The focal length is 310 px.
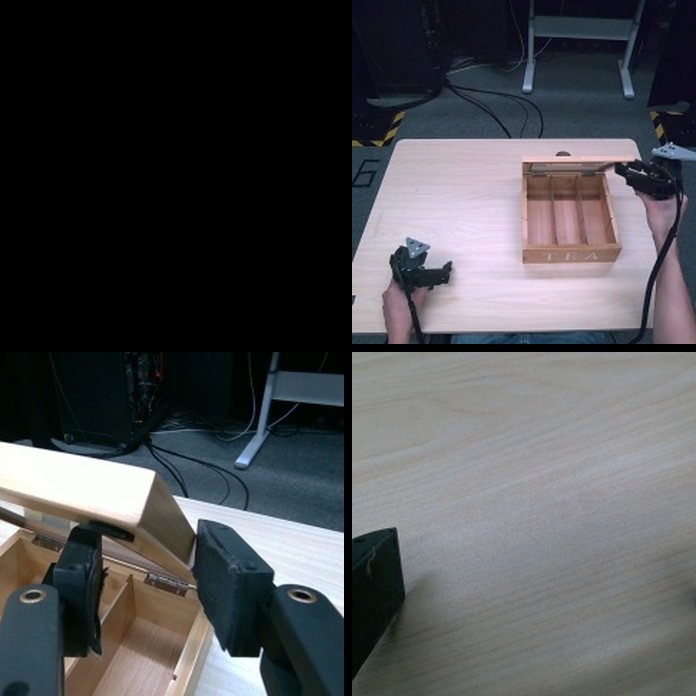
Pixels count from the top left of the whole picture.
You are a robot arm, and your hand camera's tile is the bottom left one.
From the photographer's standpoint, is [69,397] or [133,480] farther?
[69,397]

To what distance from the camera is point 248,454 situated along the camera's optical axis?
1757 millimetres

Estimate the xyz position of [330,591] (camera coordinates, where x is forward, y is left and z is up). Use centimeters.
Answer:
(37.2, -17.1, -7.5)

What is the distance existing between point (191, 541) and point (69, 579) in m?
0.045

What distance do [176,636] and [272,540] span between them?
19.4 cm

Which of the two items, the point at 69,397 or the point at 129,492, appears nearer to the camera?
the point at 129,492

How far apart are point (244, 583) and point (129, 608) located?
244 millimetres

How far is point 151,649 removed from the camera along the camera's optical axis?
307 mm

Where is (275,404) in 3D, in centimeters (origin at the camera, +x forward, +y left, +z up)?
(202.8, -62.6, 73.5)

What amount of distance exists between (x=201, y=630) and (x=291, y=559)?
0.697 feet

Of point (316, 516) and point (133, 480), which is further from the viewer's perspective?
point (316, 516)

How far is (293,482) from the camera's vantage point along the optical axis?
5.390ft

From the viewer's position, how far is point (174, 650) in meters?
0.307

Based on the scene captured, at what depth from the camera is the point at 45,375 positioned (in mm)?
1546

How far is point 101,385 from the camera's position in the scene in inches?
63.12

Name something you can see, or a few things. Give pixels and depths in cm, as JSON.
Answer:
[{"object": "lid", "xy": [34, 484], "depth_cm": 7.6}]

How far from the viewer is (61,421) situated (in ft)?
5.776

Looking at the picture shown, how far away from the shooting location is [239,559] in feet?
0.260
